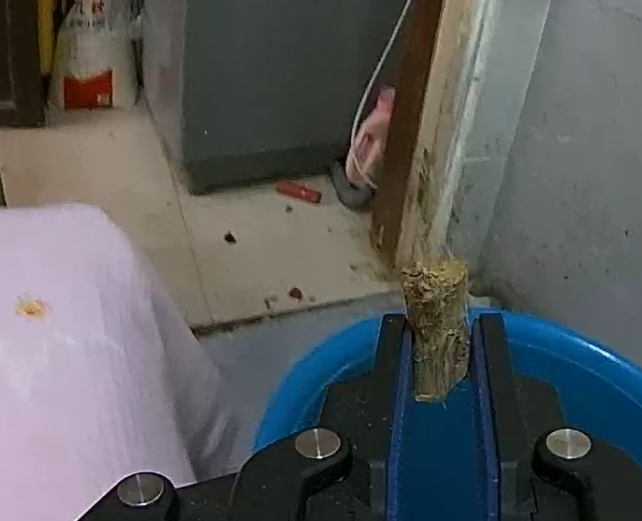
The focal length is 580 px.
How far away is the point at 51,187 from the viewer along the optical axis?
1.174 metres

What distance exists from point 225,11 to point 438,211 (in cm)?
52.6

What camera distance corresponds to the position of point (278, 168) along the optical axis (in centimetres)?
122.7

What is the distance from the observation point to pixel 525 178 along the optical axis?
0.863 m

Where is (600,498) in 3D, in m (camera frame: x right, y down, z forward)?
(0.035, 0.032, 0.064)

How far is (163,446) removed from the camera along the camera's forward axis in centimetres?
19.6

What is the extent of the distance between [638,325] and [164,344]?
25.43 inches

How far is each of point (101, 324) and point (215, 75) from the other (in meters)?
0.901

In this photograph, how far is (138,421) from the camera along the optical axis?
0.194m

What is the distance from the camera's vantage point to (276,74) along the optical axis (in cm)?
108.4

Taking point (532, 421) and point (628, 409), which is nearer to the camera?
point (532, 421)

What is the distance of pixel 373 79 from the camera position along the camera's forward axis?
3.763ft

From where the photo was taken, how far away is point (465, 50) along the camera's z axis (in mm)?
765

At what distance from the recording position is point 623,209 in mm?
679

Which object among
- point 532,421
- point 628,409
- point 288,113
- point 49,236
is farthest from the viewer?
point 288,113

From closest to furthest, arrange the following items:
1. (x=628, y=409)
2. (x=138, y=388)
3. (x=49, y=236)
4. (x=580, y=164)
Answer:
1. (x=138, y=388)
2. (x=49, y=236)
3. (x=628, y=409)
4. (x=580, y=164)

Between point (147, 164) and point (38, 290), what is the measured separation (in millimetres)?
1118

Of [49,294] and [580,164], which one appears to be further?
[580,164]

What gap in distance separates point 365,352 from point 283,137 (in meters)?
0.899

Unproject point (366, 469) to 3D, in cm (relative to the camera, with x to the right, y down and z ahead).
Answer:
(0.6, 3.1, 8.1)

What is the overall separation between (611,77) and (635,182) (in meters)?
0.146

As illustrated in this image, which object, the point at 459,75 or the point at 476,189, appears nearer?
the point at 459,75

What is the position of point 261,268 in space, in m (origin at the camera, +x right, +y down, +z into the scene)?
(-0.108, 0.016, 1.036)
